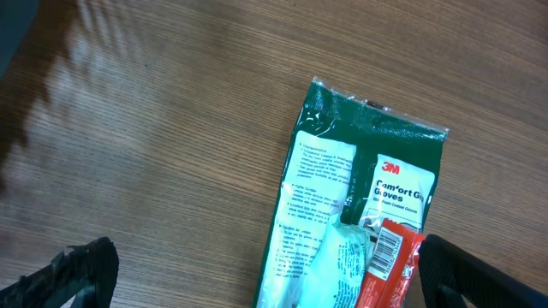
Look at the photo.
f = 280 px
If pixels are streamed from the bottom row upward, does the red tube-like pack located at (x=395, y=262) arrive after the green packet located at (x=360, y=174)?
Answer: no
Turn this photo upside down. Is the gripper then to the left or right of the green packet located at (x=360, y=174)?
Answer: right
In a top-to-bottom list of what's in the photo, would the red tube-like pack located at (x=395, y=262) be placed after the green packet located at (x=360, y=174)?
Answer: yes
